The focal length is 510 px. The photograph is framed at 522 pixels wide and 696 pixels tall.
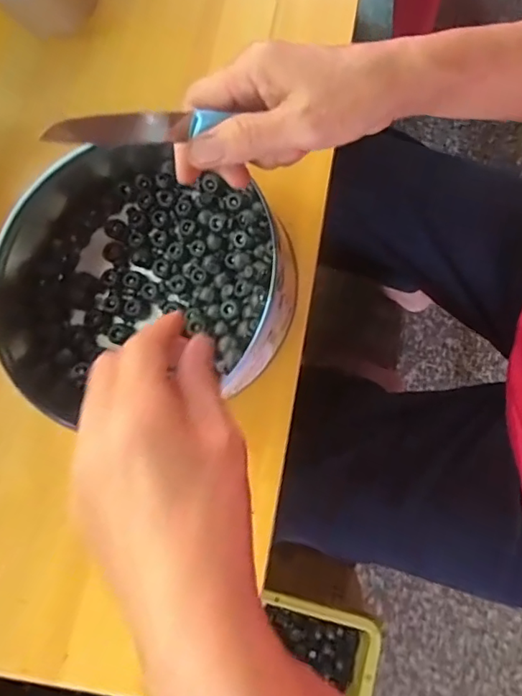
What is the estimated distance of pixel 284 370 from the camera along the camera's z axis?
0.397 meters

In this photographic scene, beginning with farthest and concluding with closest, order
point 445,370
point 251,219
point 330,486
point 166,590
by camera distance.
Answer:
point 445,370 → point 330,486 → point 251,219 → point 166,590

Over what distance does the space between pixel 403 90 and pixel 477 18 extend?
38.41 inches

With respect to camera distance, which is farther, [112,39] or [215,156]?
[112,39]

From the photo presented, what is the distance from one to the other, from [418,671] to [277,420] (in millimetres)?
687

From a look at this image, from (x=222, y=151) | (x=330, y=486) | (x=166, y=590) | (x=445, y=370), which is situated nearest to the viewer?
(x=166, y=590)

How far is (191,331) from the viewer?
0.390 meters

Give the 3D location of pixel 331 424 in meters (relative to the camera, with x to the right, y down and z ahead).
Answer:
(0.064, 0.061, 0.464)

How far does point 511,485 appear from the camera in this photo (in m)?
0.432

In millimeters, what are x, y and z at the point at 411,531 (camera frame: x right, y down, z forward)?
(132, 150, 467)

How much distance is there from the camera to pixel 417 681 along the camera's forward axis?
0.880m

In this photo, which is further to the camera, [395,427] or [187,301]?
[395,427]

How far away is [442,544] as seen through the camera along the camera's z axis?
1.529 feet

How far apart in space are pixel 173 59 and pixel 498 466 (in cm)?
46.8

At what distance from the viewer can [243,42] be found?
0.438m

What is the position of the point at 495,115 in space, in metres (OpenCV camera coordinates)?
(0.157, -0.155, 0.301)

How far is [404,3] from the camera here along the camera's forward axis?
773mm

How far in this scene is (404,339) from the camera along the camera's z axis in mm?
894

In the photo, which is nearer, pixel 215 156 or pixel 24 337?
pixel 215 156

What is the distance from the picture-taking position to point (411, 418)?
0.478 meters

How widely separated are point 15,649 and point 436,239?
0.439 m

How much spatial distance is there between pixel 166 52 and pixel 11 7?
12.5 centimetres

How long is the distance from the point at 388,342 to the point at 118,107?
0.594 meters
